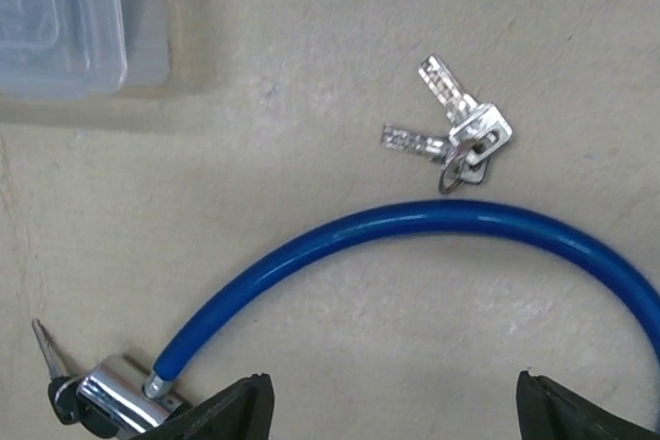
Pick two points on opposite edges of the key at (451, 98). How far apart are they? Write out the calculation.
True span: about 4.0 cm
Endpoints: (423, 63), (495, 151)
Span in pixels = sqrt((495 - 423)^2 + (151 - 63)^2) = 114 px
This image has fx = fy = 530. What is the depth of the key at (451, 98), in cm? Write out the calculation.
Distance from the camera = focal length * true span / span in pixels = 530 * 4.0 / 114 = 18.6 cm
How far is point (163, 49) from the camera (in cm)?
20.1
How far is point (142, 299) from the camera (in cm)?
24.2
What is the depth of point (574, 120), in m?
0.18
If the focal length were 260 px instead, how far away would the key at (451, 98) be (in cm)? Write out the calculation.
Distance from the camera = focal length * true span / span in pixels = 260 * 4.0 / 114 = 9.1 cm
